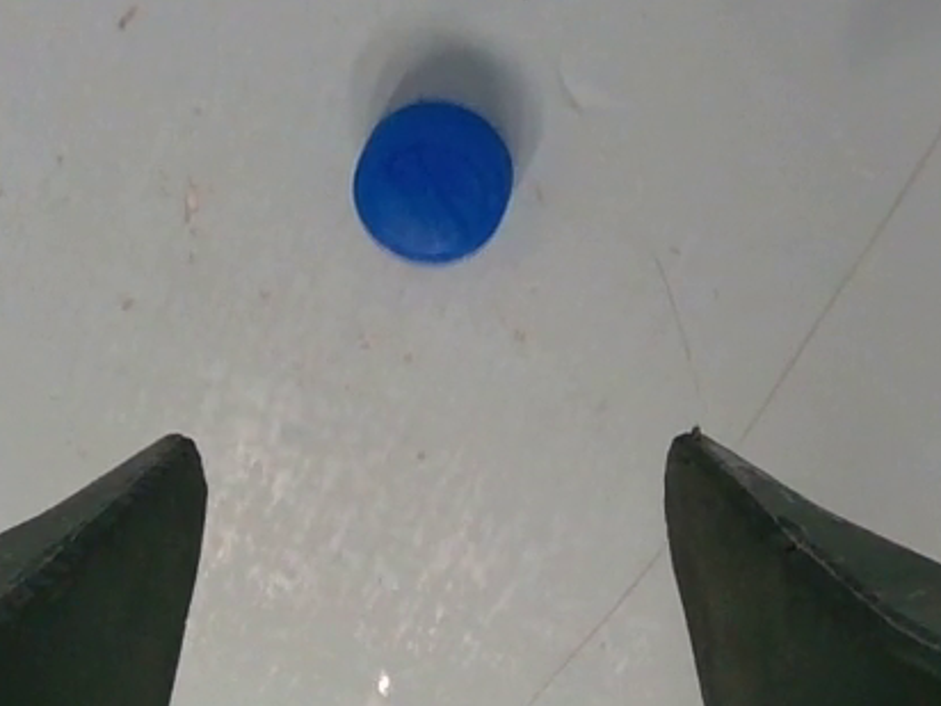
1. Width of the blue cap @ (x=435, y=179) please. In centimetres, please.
3.0
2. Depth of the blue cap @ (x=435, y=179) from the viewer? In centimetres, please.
18.8
